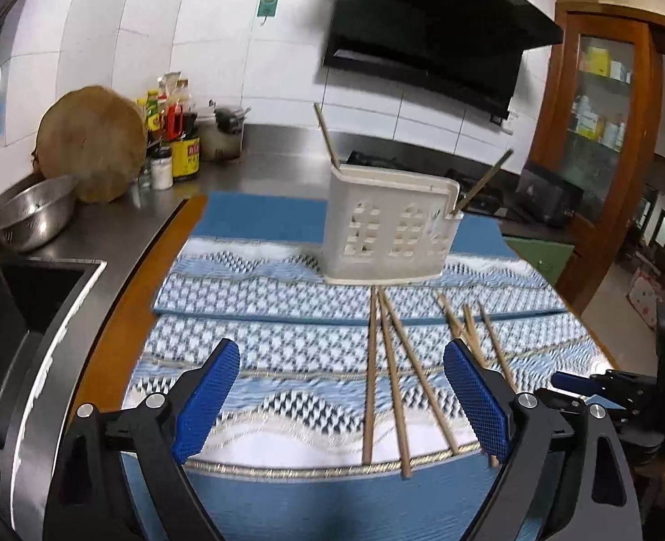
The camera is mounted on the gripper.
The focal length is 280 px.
> Determine whether the spot at [380, 165] is positioned farther from the camera than the spot at [242, 420].
(A) No (B) Yes
B
> Roughly how much farther back than the spot at [423, 435] is the spot at [565, 132]?
(A) 1621 millimetres (B) 753 millimetres
B
> Not the pixel distance, the real one: how far is the spot at [170, 121] from the spot at [242, 420]?
(A) 1878 millimetres (B) 735 millimetres (C) 1175 millimetres (D) 3002 millimetres
B
> How far does the spot at [355, 226] lie from the point of view of this shot?
(A) 179 millimetres (B) 96 millimetres (C) 334 millimetres (D) 51 millimetres
C
> If I drew a straight line from the spot at [380, 245] to the spot at [565, 132], how long would it be?
(A) 1495 millimetres (B) 2351 millimetres (C) 3696 millimetres
A
